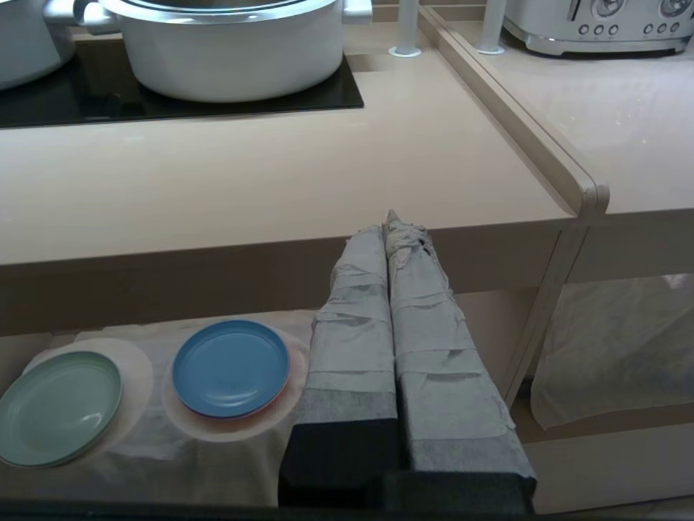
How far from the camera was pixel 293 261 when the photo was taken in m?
0.419

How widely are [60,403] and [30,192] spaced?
419mm

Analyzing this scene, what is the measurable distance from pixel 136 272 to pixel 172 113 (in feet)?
0.916

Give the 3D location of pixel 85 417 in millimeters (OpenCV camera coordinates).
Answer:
(-404, 243, 706)

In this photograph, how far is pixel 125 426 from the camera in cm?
70.2

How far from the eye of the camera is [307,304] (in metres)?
0.456

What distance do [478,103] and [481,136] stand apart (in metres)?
0.096

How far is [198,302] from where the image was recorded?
0.439 meters

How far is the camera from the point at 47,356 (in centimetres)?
77.5

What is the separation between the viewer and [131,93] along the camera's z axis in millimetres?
637

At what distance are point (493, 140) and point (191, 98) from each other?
38.5 cm

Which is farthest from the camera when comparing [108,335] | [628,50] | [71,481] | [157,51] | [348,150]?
[108,335]

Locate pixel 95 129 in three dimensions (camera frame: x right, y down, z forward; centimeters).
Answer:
(-30.8, -16.0, 56.2)

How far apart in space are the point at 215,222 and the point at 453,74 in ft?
1.517

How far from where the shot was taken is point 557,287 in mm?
500

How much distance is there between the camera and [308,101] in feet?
2.048

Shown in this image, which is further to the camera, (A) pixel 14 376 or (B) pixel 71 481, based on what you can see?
(A) pixel 14 376

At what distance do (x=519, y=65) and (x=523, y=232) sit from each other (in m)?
0.430

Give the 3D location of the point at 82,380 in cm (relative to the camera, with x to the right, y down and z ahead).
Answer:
(-43.2, 19.7, 74.7)

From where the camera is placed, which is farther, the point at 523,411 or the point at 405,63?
the point at 523,411

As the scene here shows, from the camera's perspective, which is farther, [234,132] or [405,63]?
[405,63]

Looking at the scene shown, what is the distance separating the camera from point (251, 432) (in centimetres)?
69.5

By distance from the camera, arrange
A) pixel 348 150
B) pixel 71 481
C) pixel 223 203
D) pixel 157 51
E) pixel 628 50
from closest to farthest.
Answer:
pixel 223 203 → pixel 348 150 → pixel 157 51 → pixel 71 481 → pixel 628 50
